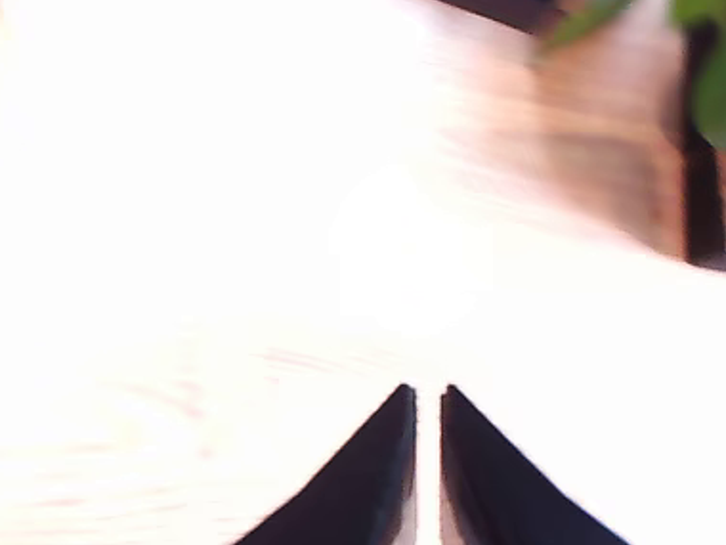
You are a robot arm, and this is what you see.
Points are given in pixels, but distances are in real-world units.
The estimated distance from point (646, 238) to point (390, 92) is 13 centimetres.
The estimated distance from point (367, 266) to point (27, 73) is 15 centimetres.
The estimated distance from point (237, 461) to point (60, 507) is 6 centimetres.
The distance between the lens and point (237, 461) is 33 centimetres.
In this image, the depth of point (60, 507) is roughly 32 centimetres.
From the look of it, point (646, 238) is 39 centimetres from the camera.
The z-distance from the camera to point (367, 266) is 36 centimetres.
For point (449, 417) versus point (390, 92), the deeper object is point (390, 92).
